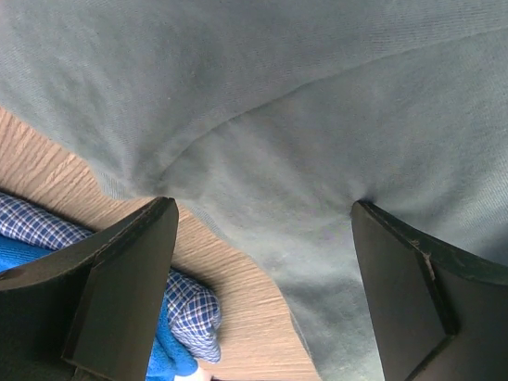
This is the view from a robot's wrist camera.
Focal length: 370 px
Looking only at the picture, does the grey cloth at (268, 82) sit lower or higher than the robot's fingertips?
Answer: higher
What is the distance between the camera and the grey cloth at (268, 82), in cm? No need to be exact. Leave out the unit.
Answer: 12
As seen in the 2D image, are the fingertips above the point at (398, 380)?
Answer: yes
